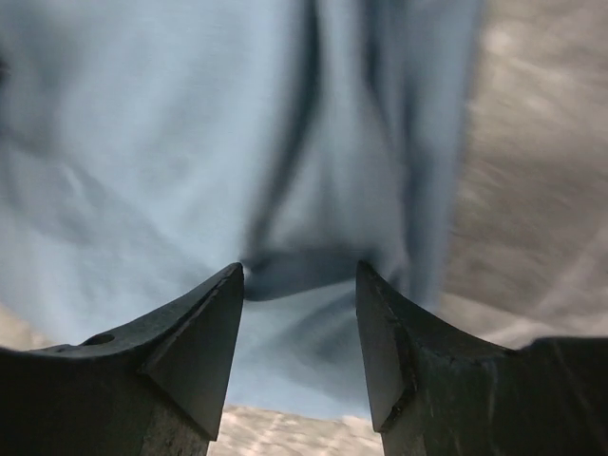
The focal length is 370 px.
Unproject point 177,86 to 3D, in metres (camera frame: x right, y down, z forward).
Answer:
(-0.053, -0.055, 0.148)

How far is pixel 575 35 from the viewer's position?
10.0 centimetres

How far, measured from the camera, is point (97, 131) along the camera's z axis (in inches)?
6.94

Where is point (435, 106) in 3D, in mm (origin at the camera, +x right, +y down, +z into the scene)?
(40, -38, 120)

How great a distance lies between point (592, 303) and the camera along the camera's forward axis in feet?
0.42

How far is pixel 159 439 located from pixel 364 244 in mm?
93

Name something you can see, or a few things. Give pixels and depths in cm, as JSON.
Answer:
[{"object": "shirt", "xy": [191, 142], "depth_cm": 15.8}]

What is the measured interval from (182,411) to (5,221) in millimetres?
225

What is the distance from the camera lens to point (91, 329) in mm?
247

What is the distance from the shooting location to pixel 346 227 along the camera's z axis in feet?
0.47

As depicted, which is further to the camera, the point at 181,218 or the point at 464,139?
the point at 181,218

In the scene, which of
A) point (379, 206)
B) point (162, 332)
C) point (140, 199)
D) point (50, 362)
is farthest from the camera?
point (140, 199)

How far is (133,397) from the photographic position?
0.06m

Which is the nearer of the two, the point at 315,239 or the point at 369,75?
the point at 369,75

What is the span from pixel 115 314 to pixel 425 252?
0.19m

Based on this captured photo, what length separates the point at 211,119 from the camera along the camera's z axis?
0.15 meters

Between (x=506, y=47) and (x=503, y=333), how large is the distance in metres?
0.10

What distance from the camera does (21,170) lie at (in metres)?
0.21
